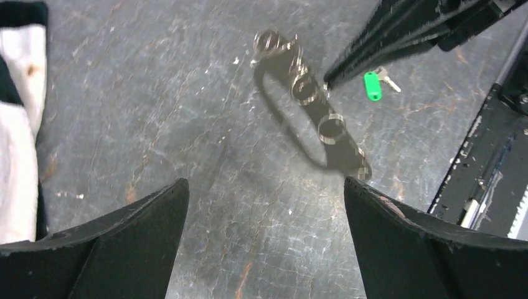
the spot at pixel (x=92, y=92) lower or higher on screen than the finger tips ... higher
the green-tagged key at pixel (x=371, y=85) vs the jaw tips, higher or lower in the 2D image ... higher
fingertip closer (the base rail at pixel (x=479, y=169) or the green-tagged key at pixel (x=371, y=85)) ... the green-tagged key
